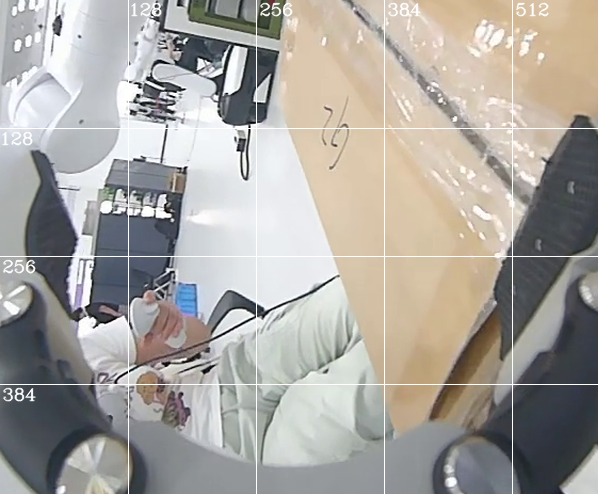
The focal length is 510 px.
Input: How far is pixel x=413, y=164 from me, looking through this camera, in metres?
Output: 0.188 metres
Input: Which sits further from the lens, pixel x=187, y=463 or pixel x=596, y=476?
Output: pixel x=596, y=476
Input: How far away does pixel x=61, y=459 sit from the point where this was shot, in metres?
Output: 0.070 metres
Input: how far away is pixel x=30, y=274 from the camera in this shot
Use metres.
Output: 0.091 metres
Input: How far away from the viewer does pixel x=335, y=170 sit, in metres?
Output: 0.266 metres
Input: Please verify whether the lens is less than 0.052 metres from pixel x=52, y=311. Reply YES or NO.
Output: NO
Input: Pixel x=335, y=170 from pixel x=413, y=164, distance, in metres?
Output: 0.083 metres
